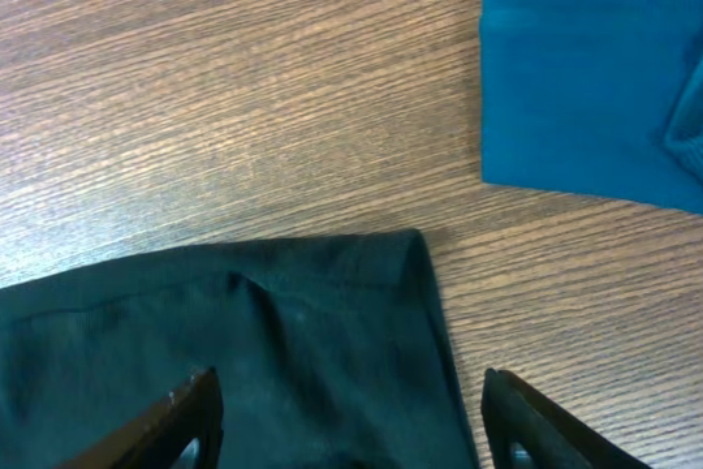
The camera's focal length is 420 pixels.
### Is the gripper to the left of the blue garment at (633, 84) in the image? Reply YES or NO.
YES

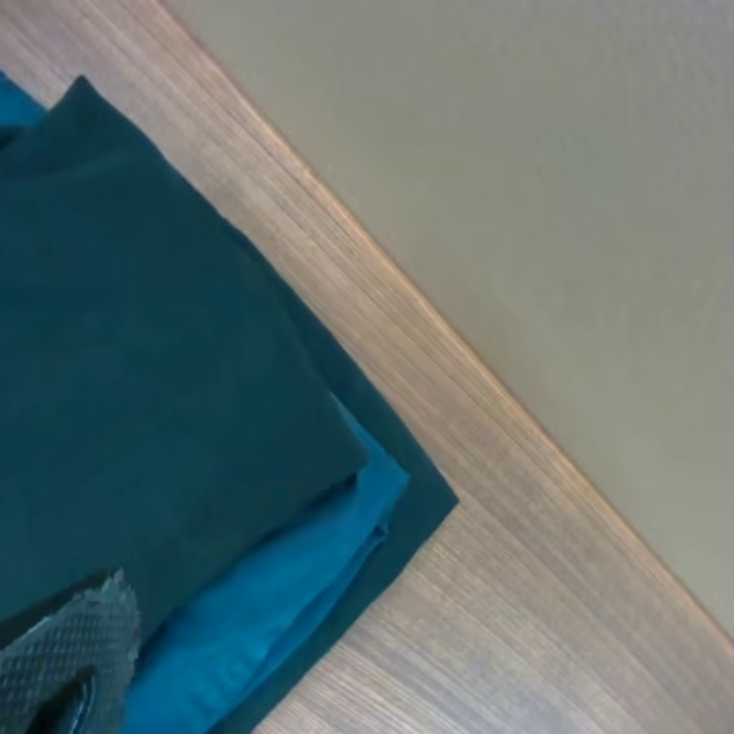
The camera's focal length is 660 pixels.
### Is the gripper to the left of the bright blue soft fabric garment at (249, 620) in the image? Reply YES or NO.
NO

